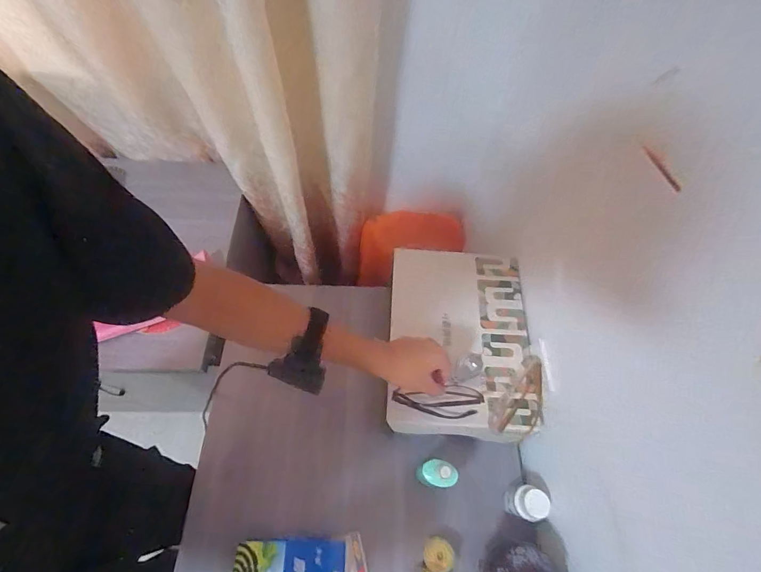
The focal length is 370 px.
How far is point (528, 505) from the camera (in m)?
0.525
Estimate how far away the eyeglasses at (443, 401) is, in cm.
52.9
